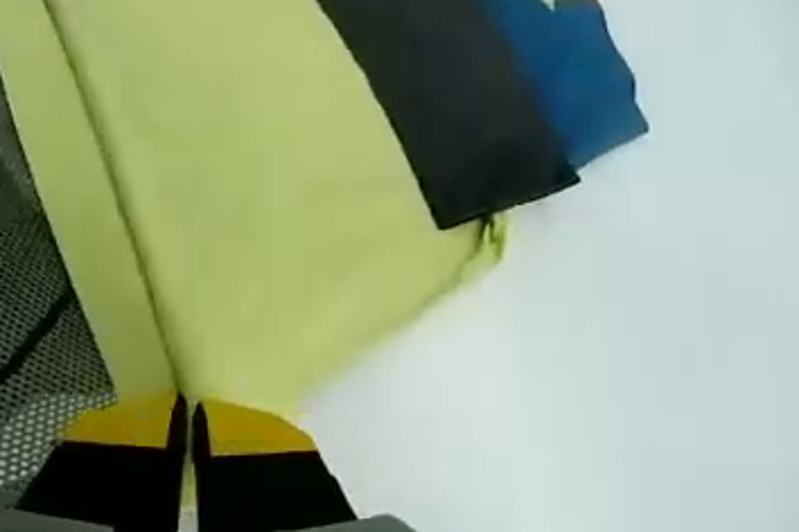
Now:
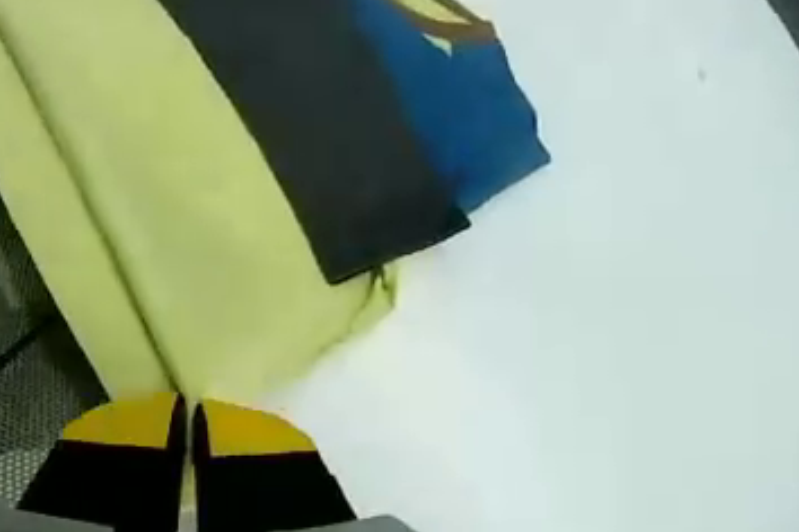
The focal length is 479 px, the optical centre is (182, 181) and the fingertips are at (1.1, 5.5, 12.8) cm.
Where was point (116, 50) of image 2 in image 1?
out of view
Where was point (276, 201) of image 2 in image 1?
[384, 136]
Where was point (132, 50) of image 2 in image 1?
out of view
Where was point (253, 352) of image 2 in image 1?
[329, 313]
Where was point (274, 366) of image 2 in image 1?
[373, 319]
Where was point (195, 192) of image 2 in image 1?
[288, 124]
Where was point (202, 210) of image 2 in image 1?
[291, 151]
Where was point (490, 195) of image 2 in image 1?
[594, 156]
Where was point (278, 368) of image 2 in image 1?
[383, 319]
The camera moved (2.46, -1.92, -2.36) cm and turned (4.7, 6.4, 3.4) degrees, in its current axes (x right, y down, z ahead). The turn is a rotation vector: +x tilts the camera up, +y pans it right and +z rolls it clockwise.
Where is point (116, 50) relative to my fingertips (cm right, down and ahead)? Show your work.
Match in image 1: out of view, so can't triangulate
Depth by eye ≈ 31.1 cm
Right of the camera ≈ -4.4 cm
Down from the camera ≈ -8.8 cm
From the fingertips = (right, down, depth) - fingertips = (-4.4, -8.8, 31.1) - (1.1, 5.5, 12.8) = (-5.5, -14.3, 18.3) cm
Between the fingers? no
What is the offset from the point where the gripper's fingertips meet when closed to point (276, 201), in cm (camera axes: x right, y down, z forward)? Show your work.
Match in image 1: (384, 136)
Lens distortion: too large to triangulate
Depth by eye ≈ 26.5 cm
Right of the camera = (x - centre x) · depth / focal length = (276 - 182) · 26.5 / 479 = 5.2 cm
Down from the camera = (y - centre y) · depth / focal length = (201 - 181) · 26.5 / 479 = 1.1 cm
From the fingertips = (right, down, depth) - fingertips = (5.2, 1.1, 26.5) - (1.1, 5.5, 12.8) = (4.1, -4.4, 13.7) cm
Between the fingers? no
